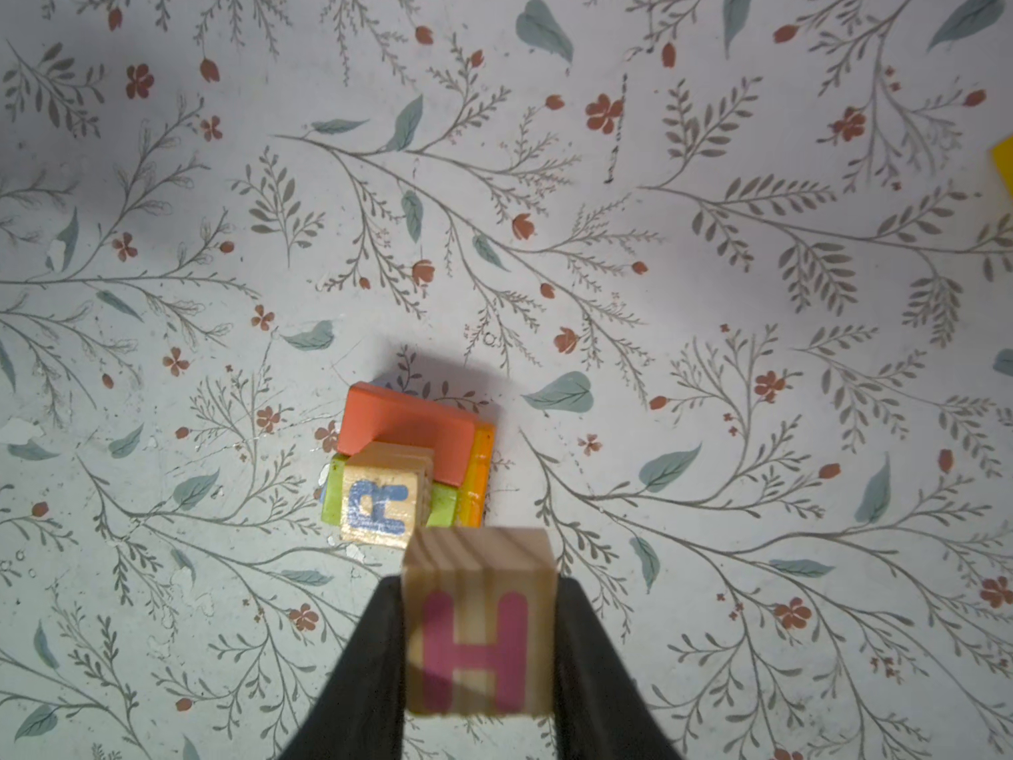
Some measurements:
the natural-wood cube located at (478, 578) width across: 27 millimeters.
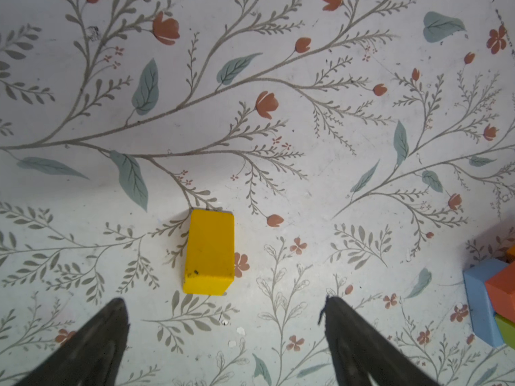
the yellow block located at (209, 275) width across: 28 millimeters.
